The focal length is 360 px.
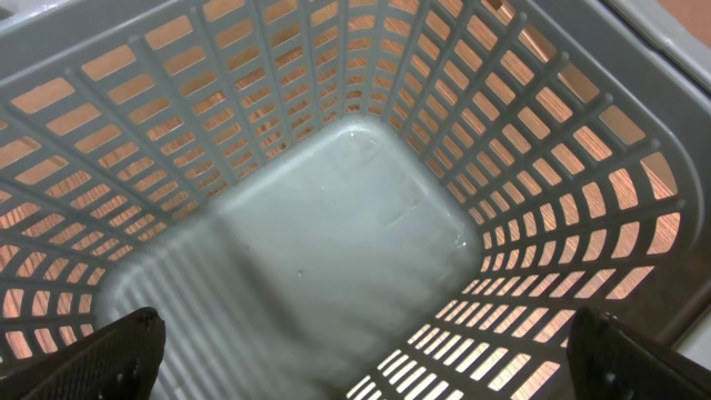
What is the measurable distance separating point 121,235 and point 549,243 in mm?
365

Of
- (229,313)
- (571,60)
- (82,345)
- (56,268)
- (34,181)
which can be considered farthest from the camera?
(229,313)

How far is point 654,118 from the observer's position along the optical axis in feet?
0.615

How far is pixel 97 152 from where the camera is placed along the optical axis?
237 millimetres

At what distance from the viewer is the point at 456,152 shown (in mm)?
343

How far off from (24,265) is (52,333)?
5.9 cm

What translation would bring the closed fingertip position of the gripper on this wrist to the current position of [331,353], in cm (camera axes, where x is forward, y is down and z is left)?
(26.0, 11.7, 2.4)

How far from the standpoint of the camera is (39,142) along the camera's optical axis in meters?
0.207

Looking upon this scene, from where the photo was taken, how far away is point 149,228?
34.3 centimetres

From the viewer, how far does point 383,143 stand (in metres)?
0.419

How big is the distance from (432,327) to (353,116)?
0.240m

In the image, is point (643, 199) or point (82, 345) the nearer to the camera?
point (82, 345)

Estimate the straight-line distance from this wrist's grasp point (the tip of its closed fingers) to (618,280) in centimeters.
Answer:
17.0

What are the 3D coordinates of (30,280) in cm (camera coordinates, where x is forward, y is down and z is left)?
(26.9, 6.0, 24.6)

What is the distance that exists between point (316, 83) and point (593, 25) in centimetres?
21.6

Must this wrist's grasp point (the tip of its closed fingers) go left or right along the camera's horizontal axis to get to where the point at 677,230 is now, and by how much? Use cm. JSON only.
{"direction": "right", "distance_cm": 16.8}

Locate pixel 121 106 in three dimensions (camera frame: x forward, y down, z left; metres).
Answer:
(0.221, -0.059, 0.146)

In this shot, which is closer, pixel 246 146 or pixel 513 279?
pixel 513 279

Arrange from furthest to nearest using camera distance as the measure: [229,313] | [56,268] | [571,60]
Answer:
[229,313] → [56,268] → [571,60]

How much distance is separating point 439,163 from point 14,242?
353 mm

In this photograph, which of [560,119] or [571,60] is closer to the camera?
[571,60]

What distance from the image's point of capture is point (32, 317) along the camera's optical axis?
10.67 inches

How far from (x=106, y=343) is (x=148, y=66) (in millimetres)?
191

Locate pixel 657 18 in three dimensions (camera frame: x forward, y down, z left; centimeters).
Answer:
(17.4, -8.9, -14.6)

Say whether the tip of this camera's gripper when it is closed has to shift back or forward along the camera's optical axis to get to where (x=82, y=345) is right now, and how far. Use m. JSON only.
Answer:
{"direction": "back", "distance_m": 0.023}

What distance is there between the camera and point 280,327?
14.11 inches

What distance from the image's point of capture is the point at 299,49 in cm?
28.0
